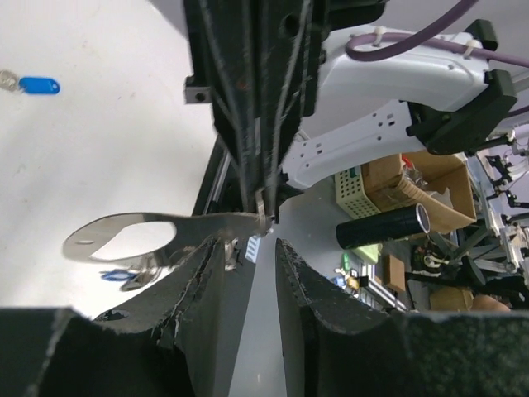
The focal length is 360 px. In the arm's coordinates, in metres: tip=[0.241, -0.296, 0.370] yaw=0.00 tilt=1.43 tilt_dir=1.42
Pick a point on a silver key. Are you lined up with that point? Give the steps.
Silver key: at (6, 78)
Where the gripper would land if it went straight down: (2, 329)
Error right in the image ~ -0.081 m
Error up in the image ~ 0.277 m
Image right, in the arm's axes = (cos(yaw), sin(yaw)) = (cos(0.00), sin(0.00)) = (1.000, 0.000)
Image up, in the arm's axes = (-sin(yaw), cos(yaw)) = (0.000, 1.000)
Move = error right * image right + error up * image up = -0.081 * (1.000, 0.000) + 0.277 * (0.000, 1.000) = (-0.081, 0.277) m
Goal = tip + move = (0.241, -0.296) + (-0.081, 0.277) = (0.160, -0.019) m
Distance to move = sqrt((-0.081)**2 + 0.277**2) = 0.289 m
Lined up (within 0.02 m)? 0.289 >= 0.02, so no
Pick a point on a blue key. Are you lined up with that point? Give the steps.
Blue key: at (42, 86)
Where the gripper would land if it went straight down: (2, 329)
Error right in the image ~ -0.044 m (measured parallel to the ground, though from here the point appears right of the landing spot)
Error up in the image ~ 0.287 m
Image right, in the arm's axes = (cos(yaw), sin(yaw)) = (cos(0.00), sin(0.00)) = (1.000, 0.000)
Image up, in the arm's axes = (-sin(yaw), cos(yaw)) = (0.000, 1.000)
Move = error right * image right + error up * image up = -0.044 * (1.000, 0.000) + 0.287 * (0.000, 1.000) = (-0.044, 0.287) m
Goal = tip + move = (0.241, -0.296) + (-0.044, 0.287) = (0.197, -0.009) m
Distance to move = sqrt((-0.044)**2 + 0.287**2) = 0.290 m
Lined up (within 0.02 m)? 0.290 >= 0.02, so no
